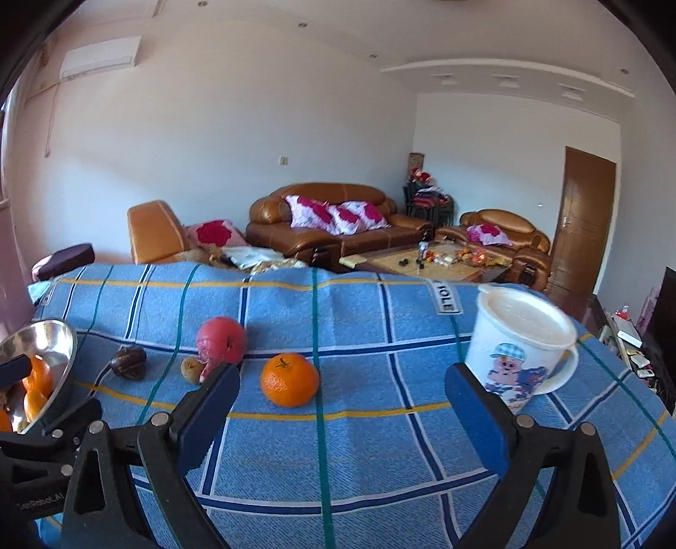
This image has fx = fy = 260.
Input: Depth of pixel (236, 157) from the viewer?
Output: 217.7 centimeters.
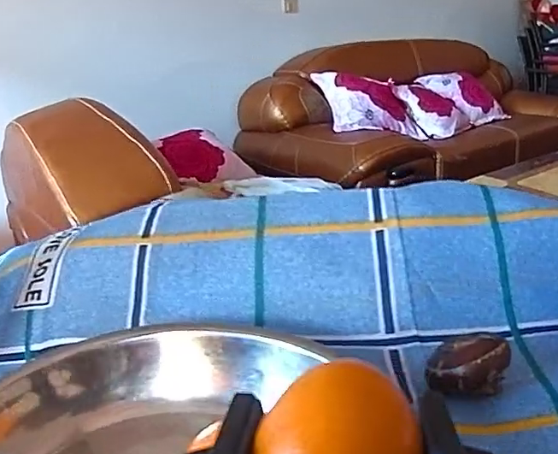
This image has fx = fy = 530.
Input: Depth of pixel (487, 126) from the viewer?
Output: 267.4 centimeters.
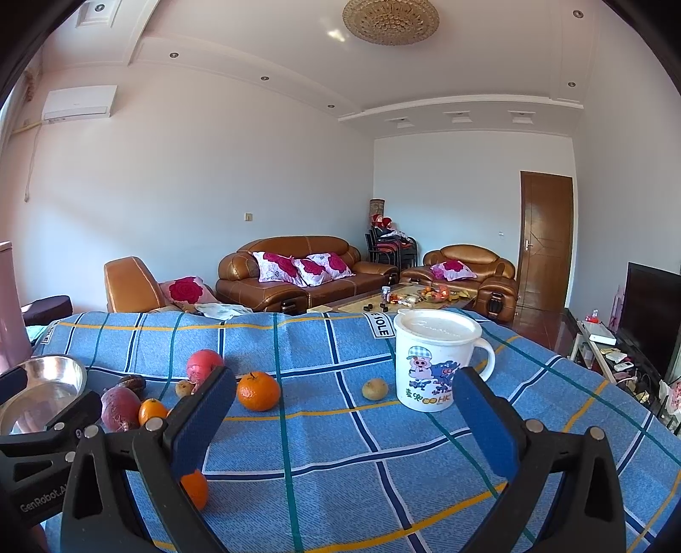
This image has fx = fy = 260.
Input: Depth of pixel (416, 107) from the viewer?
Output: 292.8 centimeters.
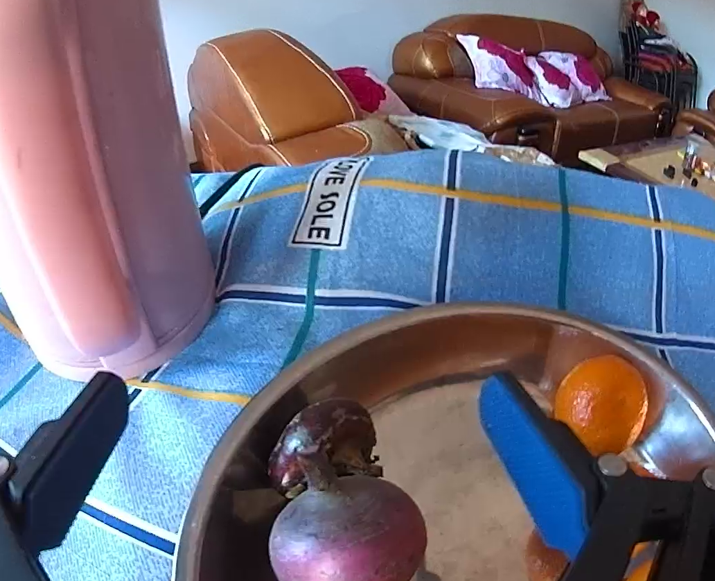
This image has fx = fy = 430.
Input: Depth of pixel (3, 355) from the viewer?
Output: 20.1 centimeters.
